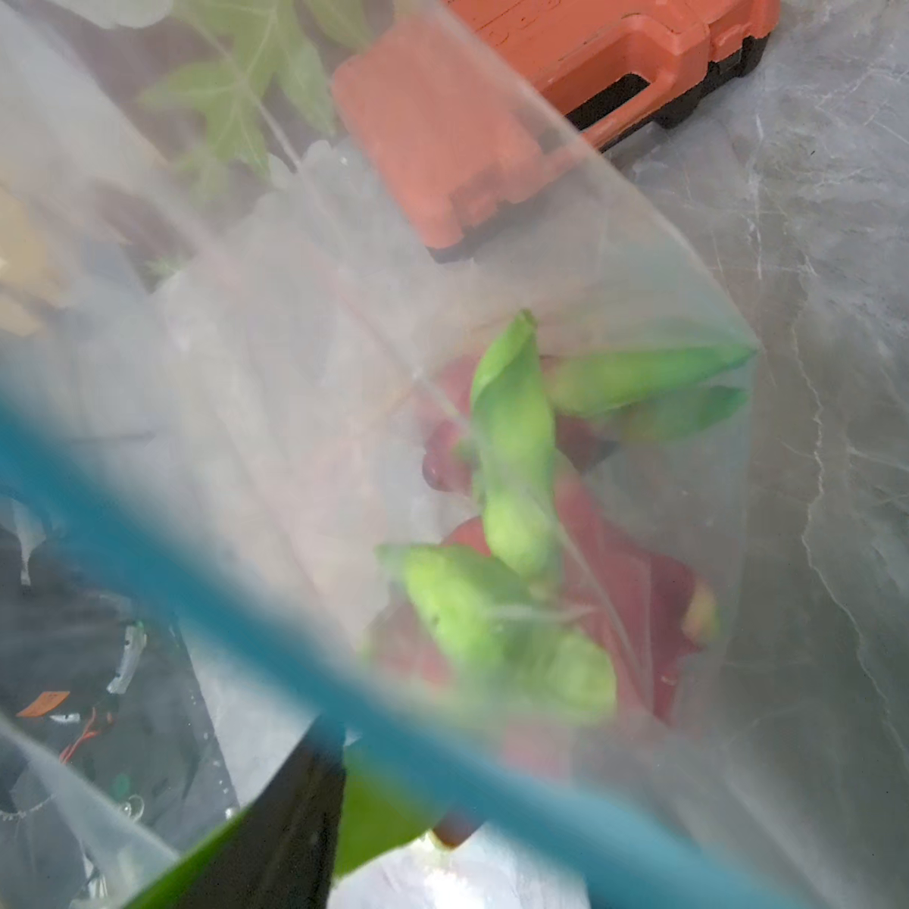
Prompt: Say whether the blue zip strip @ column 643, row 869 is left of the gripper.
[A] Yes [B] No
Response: [B] No

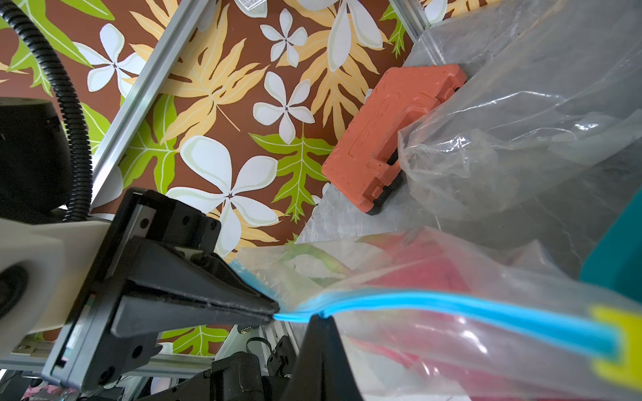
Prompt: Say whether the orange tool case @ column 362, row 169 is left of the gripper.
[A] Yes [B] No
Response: [B] No

